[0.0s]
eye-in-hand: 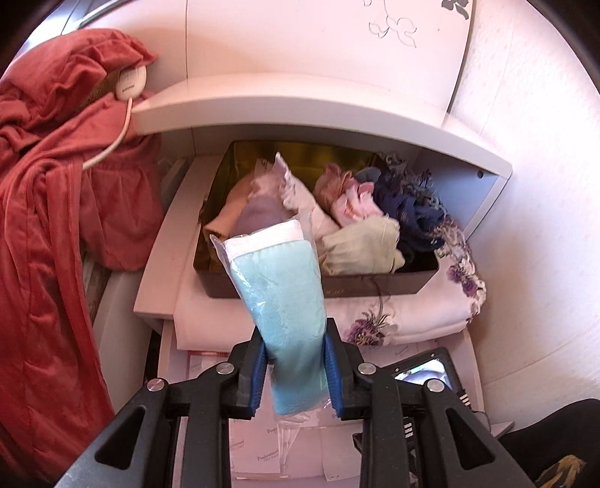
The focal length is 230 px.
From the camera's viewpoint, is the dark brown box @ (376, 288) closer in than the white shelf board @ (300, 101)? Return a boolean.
false
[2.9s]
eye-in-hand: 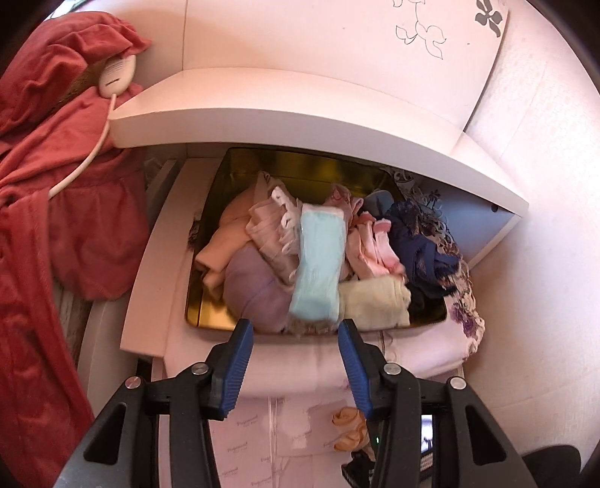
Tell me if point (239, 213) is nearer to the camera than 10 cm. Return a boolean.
false
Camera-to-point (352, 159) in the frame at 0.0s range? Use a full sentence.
Point (352, 159) in the frame at 0.0s has a depth from the camera of 42.4 cm.
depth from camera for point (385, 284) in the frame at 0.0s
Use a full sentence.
The picture puts point (385, 284) in the frame at 0.0s at a depth of 24.4 cm.
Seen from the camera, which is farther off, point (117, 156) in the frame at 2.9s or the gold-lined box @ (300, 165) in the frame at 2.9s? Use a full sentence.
Checking point (117, 156) in the frame at 2.9s against the gold-lined box @ (300, 165) in the frame at 2.9s, the farther from the camera turns out to be the gold-lined box @ (300, 165) in the frame at 2.9s.
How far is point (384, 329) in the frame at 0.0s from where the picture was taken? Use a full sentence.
Point (384, 329) in the frame at 0.0s sits 24.8 cm from the camera.
